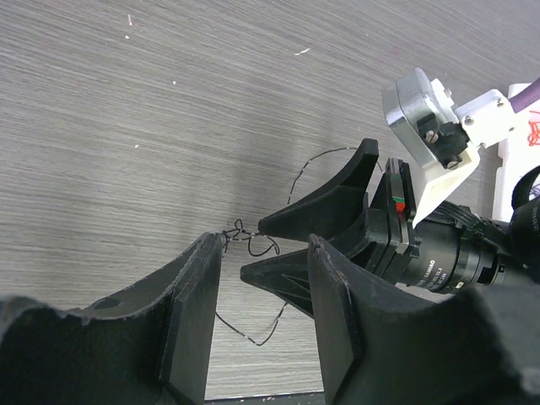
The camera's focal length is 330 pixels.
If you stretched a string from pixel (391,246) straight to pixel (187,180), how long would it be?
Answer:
They're about 7.7in apart.
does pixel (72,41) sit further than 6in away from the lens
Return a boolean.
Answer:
true
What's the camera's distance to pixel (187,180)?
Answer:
12.1in or so.
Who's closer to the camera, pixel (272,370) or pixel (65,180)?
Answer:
That would be pixel (65,180).
